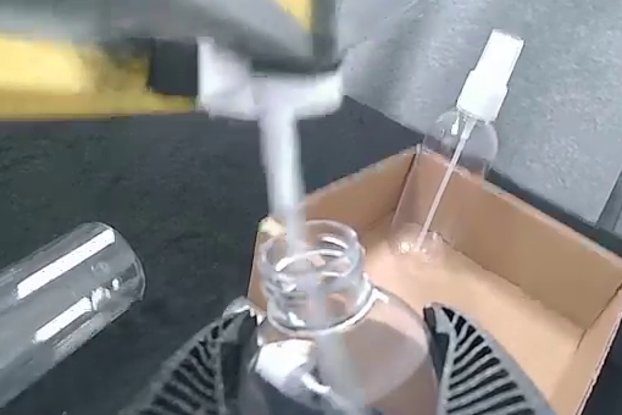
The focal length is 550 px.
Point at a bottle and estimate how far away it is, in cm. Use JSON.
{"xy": [338, 385], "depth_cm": 11.4}
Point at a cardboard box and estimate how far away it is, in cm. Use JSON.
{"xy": [533, 281], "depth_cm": 34.2}
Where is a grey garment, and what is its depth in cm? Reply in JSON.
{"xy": [612, 15], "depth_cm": 53.0}
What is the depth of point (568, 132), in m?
0.590
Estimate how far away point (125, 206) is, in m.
0.314
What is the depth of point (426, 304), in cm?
32.0
